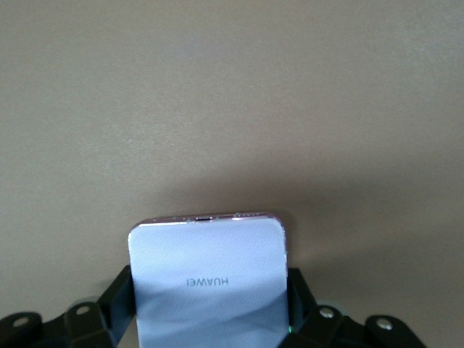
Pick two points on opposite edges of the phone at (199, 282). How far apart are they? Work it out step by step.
Real span ≈ 7.1 cm
Opposite edges: (134, 285), (286, 279)
Apparent span = √((286 − 134)² + (285 − 279)²) = 152 px
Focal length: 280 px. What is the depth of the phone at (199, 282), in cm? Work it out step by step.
Depth = focal length × real span / apparent span = 280 × 7.1 / 152 = 13.1 cm
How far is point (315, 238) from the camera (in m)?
0.149
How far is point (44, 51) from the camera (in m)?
0.149
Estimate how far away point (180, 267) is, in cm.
12.9
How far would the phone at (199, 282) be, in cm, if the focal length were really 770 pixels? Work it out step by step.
Depth = focal length × real span / apparent span = 770 × 7.1 / 152 = 36.0 cm
